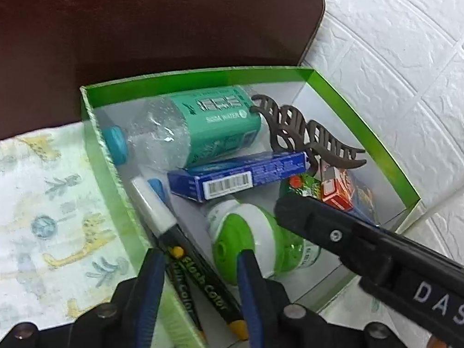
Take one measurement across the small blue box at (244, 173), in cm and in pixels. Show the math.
Actual size ~ 12.0 cm
Edges: (170, 190), (306, 160)
Size in the image = sqrt((306 - 170)**2 + (190 - 160)**2) = 139 px
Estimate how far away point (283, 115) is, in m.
0.251
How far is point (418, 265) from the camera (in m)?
0.072
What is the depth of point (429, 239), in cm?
23.1
